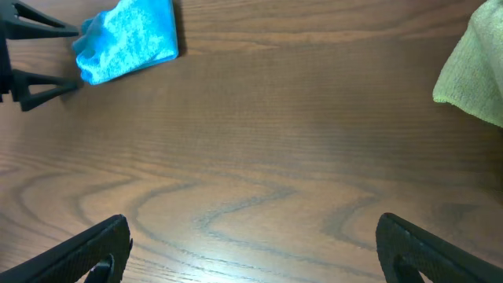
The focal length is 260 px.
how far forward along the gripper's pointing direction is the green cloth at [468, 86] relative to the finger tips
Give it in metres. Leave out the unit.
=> 0.168
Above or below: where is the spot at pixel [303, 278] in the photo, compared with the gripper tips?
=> below
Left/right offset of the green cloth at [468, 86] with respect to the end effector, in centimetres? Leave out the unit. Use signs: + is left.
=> -20.6
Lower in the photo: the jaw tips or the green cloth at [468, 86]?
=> the jaw tips
